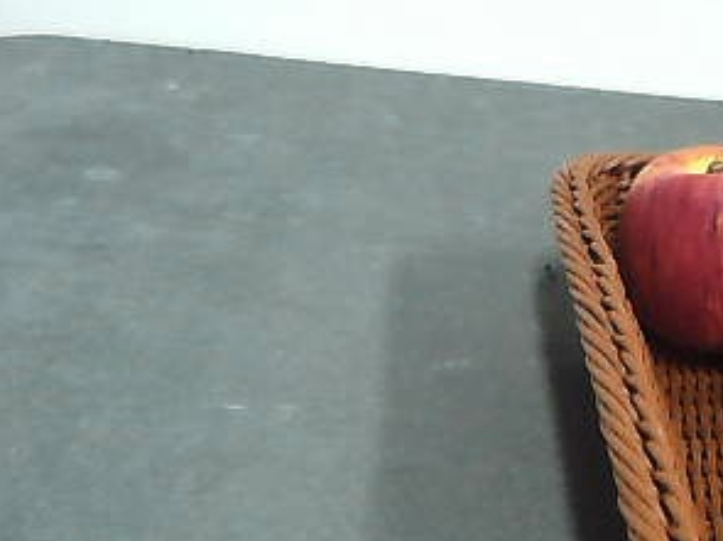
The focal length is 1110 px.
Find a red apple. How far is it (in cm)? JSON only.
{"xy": [716, 236], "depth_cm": 36.5}
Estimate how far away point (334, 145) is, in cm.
58.4
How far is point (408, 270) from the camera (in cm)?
47.1
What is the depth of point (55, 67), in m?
0.65
